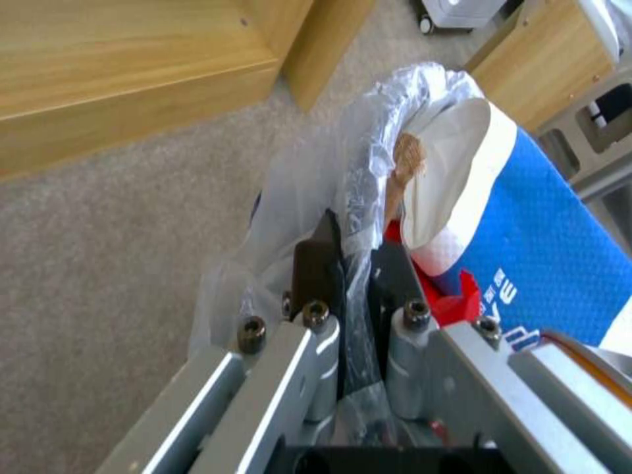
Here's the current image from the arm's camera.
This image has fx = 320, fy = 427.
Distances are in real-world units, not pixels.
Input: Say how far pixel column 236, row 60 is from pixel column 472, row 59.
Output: about 1059 millimetres
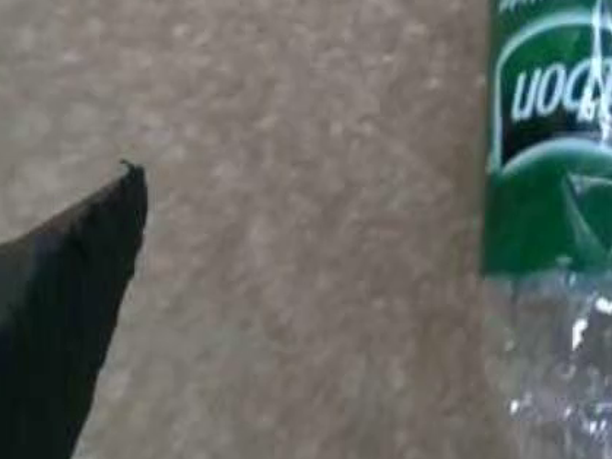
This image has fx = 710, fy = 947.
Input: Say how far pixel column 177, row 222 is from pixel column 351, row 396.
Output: about 59 millimetres
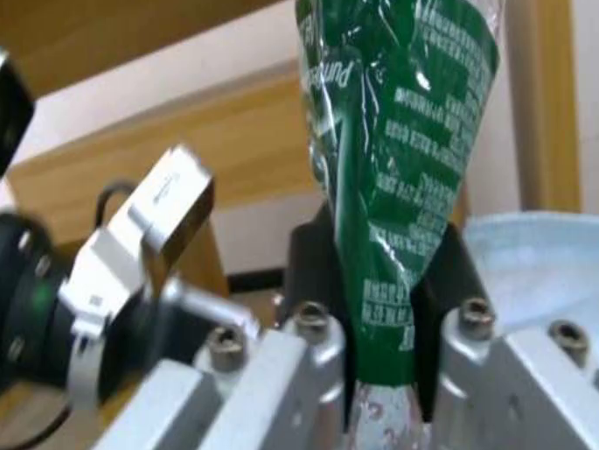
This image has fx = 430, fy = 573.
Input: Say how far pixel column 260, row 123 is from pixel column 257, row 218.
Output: about 751 millimetres
